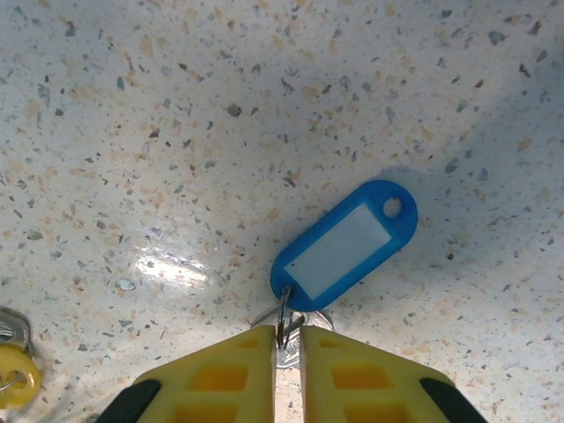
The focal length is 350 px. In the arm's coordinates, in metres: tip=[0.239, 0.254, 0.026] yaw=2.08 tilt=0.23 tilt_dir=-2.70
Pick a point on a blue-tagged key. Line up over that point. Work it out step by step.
Blue-tagged key: pixel (345, 245)
Spot straight below the gripper: (287, 317)
Gap right in the image ≈ 0.018 m
Gap up in the image ≈ 0.022 m
Image right, in the arm's axes = (cos(yaw), sin(yaw)) = (cos(2.08), sin(2.08)) = (-0.487, 0.873)
Image up, in the arm's axes = (-sin(yaw), cos(yaw)) = (-0.873, -0.487)
Move = gap right * image right + gap up * image up = 0.018 * (-0.487, 0.873) + 0.022 * (-0.873, -0.487) = (-0.028, 0.005) m
New position = tip + move = (0.239, 0.254) + (-0.028, 0.005) = (0.211, 0.259) m
Length of the move = sqrt((-0.028)^2 + 0.005^2) = 0.028 m
Lined up already (within 0.02 m)? 0.028 >= 0.02, so no
